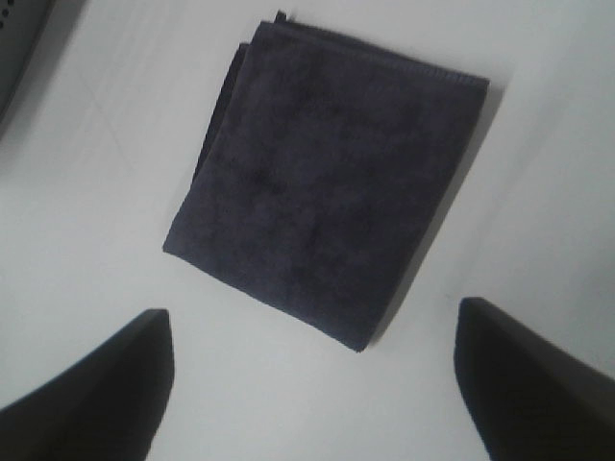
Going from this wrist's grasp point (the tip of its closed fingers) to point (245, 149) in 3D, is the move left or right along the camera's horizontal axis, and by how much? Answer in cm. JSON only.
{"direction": "left", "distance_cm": 3.8}

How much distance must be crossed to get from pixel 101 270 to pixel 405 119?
24.4cm

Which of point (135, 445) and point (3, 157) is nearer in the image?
point (135, 445)

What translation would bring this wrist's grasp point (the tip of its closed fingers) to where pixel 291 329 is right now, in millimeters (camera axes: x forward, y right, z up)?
(170, -10, -39)

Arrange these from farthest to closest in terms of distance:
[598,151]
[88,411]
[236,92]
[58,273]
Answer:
[58,273], [236,92], [598,151], [88,411]

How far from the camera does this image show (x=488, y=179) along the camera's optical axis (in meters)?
0.255

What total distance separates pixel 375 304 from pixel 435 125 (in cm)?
9.9

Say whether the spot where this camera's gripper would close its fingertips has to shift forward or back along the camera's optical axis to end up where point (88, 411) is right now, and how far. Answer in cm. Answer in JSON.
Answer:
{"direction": "back", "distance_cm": 4.2}

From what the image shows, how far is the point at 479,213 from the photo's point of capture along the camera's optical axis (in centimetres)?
25.6

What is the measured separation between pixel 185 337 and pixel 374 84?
0.199 metres

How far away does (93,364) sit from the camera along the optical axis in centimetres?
9.0

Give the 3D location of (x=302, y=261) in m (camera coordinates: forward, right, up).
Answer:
(0.274, -0.003, -0.027)

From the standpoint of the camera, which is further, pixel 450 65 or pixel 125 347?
pixel 450 65

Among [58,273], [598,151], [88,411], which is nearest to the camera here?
[88,411]

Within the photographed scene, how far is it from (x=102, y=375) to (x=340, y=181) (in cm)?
19.6

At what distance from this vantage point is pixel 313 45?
28.0cm

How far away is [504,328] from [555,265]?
165 millimetres

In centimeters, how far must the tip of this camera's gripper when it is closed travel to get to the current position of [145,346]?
3.9

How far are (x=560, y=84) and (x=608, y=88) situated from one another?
21mm

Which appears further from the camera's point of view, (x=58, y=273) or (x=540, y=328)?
(x=58, y=273)

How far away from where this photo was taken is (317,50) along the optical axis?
27.8 centimetres

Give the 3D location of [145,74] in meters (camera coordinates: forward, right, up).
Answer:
(0.345, -0.115, 0.100)

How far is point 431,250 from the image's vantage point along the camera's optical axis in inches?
10.37

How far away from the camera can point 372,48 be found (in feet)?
0.920

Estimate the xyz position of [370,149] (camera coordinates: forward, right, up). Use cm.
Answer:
(26.4, 3.4, 3.6)

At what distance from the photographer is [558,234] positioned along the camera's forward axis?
0.242m

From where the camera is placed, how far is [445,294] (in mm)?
260
